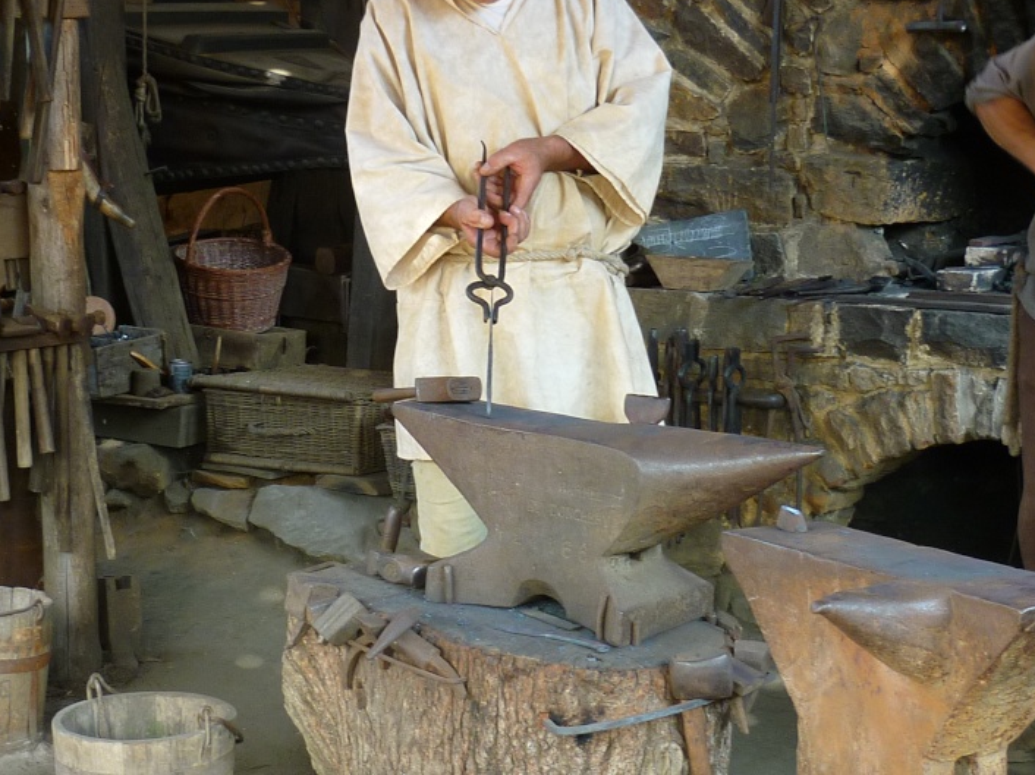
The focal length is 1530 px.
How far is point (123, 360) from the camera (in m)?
5.465
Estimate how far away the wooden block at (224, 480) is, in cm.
571.5
